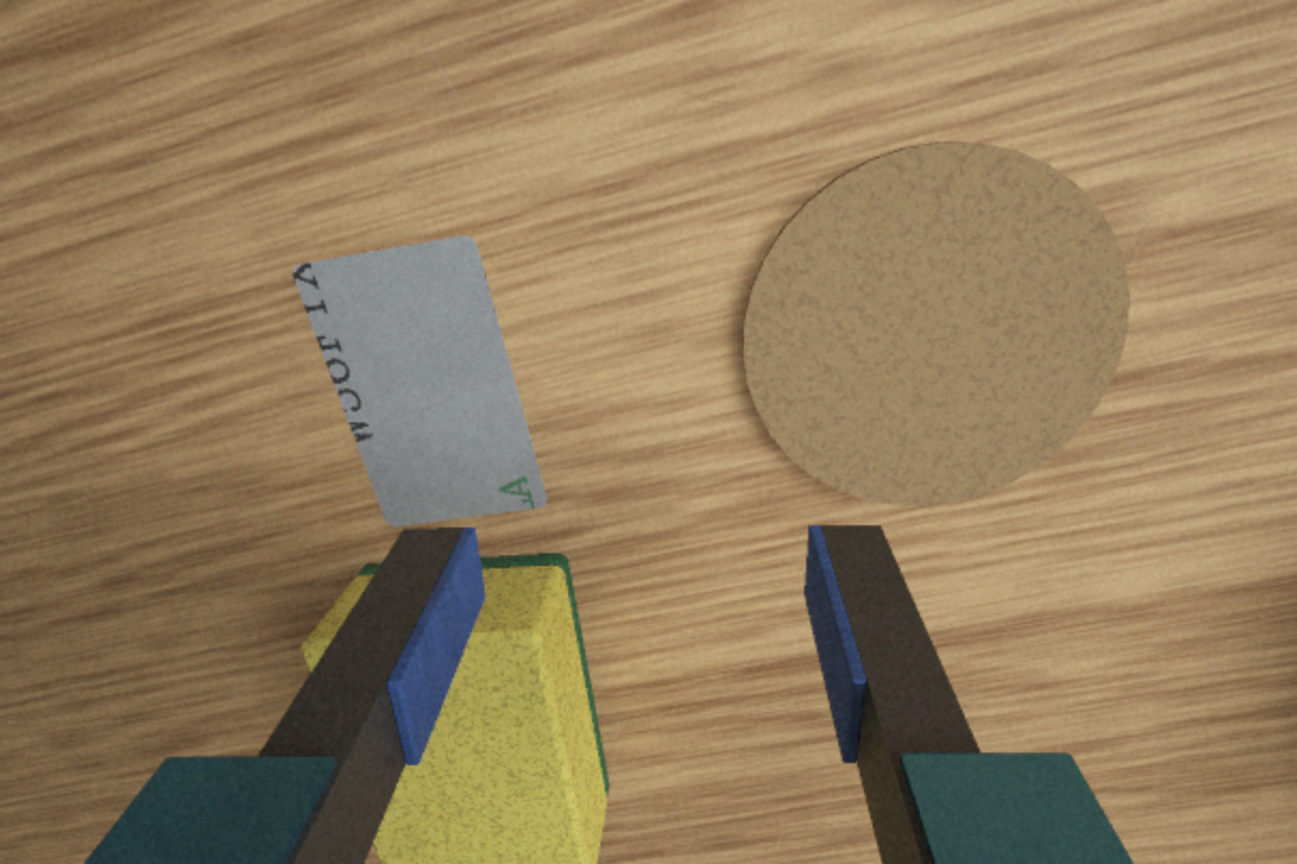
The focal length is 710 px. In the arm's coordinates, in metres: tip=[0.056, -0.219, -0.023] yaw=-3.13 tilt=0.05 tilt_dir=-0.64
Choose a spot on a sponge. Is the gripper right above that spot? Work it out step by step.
Sponge: at (500, 749)
Spot straight below the gripper: (666, 427)
Offset right in the image ≈ -0.049 m
Offset up in the image ≈ -0.087 m
Image right, in the arm's axes = (cos(yaw), sin(yaw)) = (cos(-3.13), sin(-3.13)) = (-1.000, -0.012)
Image up, in the arm's axes = (-sin(yaw), cos(yaw)) = (0.012, -1.000)
Move = offset right × image right + offset up × image up = -0.049 × (-1.000, -0.012) + (-0.087) × (0.012, -1.000) = (0.048, 0.088) m
New position = tip + move = (0.056, -0.219) + (0.048, 0.088) = (0.104, -0.131) m
Distance to move = √(0.048² + 0.088²) = 0.100 m
Lined up (within 0.02 m)? 0.100 ≥ 0.02, so no
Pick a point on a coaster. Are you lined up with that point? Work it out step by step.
Coaster: at (935, 322)
Spot straight below the gripper: (666, 427)
Offset right in the image ≈ 0.074 m
Offset up in the image ≈ 0.033 m
Image right, in the arm's axes = (cos(yaw), sin(yaw)) = (cos(-3.13), sin(-3.13)) = (-1.000, -0.012)
Image up, in the arm's axes = (-sin(yaw), cos(yaw)) = (0.012, -1.000)
Move = offset right × image right + offset up × image up = 0.074 × (-1.000, -0.012) + 0.033 × (0.012, -1.000) = (-0.074, -0.034) m
New position = tip + move = (0.056, -0.219) + (-0.074, -0.034) = (-0.018, -0.253) m
Distance to move = √((-0.074)² + (-0.034)²) = 0.081 m
Lined up (within 0.02 m)? 0.081 ≥ 0.02, so no
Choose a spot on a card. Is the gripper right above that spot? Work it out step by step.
Card: at (425, 380)
Spot straight below the gripper: (666, 427)
Offset right in the image ≈ -0.072 m
Offset up in the image ≈ 0.015 m
Image right, in the arm's axes = (cos(yaw), sin(yaw)) = (cos(-3.13), sin(-3.13)) = (-1.000, -0.012)
Image up, in the arm's axes = (-sin(yaw), cos(yaw)) = (0.012, -1.000)
Move = offset right × image right + offset up × image up = -0.072 × (-1.000, -0.012) + 0.015 × (0.012, -1.000) = (0.072, -0.014) m
New position = tip + move = (0.056, -0.219) + (0.072, -0.014) = (0.128, -0.233) m
Distance to move = √(0.072² + (-0.014)²) = 0.073 m
Lined up (within 0.02 m)? 0.073 ≥ 0.02, so no
